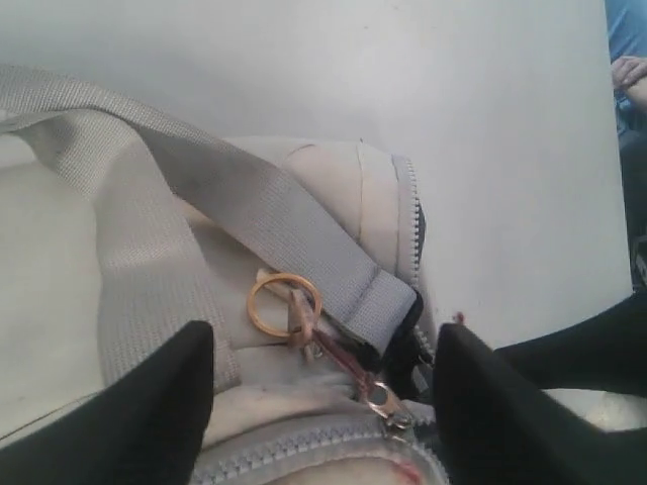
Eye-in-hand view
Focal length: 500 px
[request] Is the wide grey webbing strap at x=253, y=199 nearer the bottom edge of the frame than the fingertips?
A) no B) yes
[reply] A)
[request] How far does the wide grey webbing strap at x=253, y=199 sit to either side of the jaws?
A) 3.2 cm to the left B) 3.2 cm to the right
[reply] A)
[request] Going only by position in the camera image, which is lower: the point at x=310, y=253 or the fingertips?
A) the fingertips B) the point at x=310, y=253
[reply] A)
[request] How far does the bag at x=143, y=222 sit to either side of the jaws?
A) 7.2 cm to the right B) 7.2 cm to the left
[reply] B)
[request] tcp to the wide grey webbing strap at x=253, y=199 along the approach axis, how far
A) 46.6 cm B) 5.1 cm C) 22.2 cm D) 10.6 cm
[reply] D)
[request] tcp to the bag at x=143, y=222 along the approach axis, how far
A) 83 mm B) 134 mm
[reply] A)
